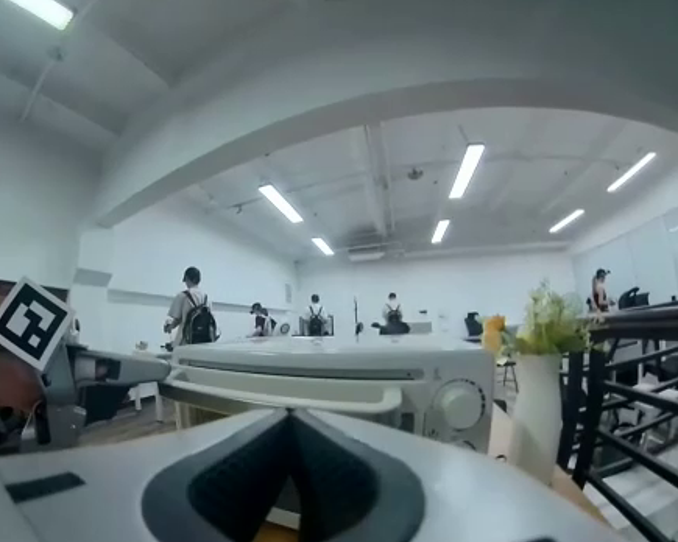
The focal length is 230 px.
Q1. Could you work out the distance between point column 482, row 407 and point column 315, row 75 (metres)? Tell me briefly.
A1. Just about 1.62 m.

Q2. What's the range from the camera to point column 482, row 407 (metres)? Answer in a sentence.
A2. I'd say 0.19 m.

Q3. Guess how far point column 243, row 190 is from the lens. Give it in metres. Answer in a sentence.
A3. Its depth is about 3.56 m.

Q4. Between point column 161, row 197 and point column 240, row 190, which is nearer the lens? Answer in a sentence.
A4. Point column 161, row 197 is nearer the lens.

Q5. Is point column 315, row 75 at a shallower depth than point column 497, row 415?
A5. no

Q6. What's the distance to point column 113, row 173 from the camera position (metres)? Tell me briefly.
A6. Roughly 1.58 m from the viewpoint.

